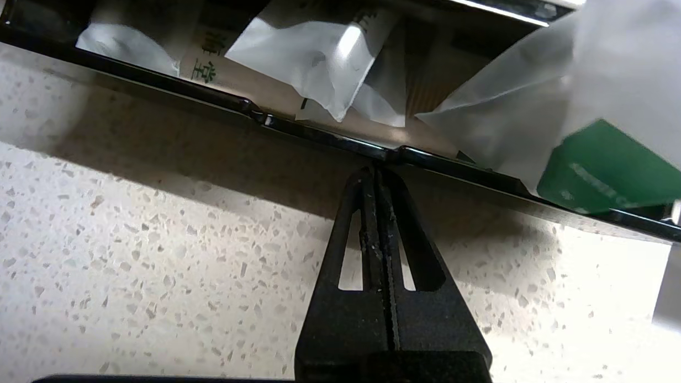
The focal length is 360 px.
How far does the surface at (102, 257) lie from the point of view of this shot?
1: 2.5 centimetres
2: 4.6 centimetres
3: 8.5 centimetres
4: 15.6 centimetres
4
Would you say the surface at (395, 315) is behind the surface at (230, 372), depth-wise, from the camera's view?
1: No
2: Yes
1
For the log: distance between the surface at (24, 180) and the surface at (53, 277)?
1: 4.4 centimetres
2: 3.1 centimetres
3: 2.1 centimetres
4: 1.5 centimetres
1
